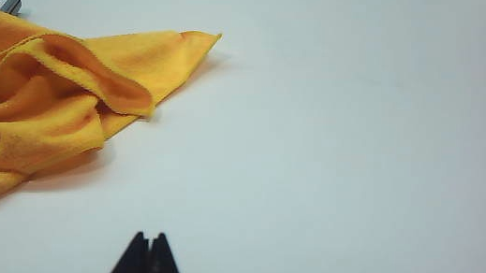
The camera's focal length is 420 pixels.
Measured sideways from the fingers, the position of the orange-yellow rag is 9.7cm left.
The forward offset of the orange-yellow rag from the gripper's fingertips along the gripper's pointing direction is 17.3cm.
